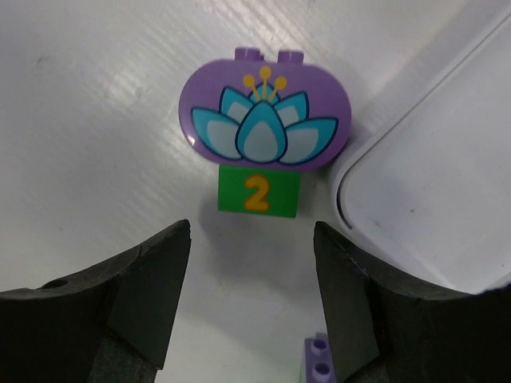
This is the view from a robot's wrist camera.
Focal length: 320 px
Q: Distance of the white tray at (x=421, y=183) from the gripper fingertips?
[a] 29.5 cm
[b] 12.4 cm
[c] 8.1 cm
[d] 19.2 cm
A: [c]
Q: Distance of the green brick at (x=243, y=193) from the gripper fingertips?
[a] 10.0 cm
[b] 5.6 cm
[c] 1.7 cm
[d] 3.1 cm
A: [d]
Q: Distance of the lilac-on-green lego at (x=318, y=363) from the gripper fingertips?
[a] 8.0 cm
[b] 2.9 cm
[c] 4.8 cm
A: [a]
